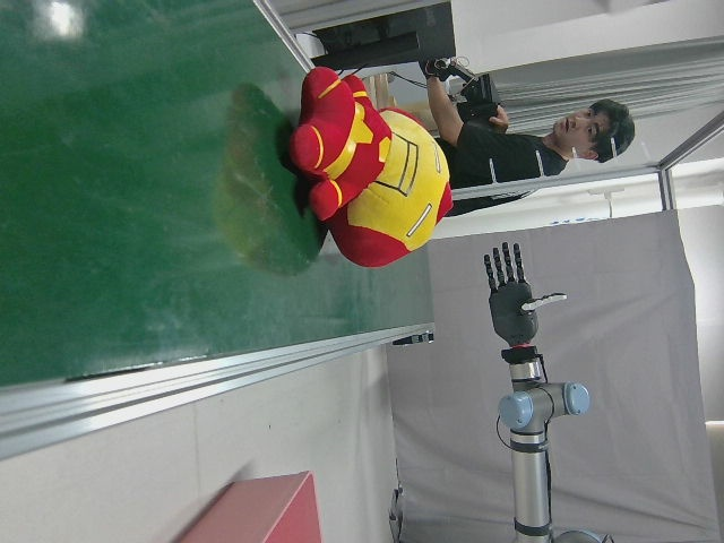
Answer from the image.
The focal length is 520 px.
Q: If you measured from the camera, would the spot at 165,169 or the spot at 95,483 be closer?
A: Going with the spot at 165,169.
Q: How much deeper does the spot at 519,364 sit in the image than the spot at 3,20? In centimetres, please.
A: 111.5 cm, approximately.
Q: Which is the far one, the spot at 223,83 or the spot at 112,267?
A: The more distant is the spot at 223,83.
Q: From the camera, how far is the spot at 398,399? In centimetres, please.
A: 175.0 cm from the camera.
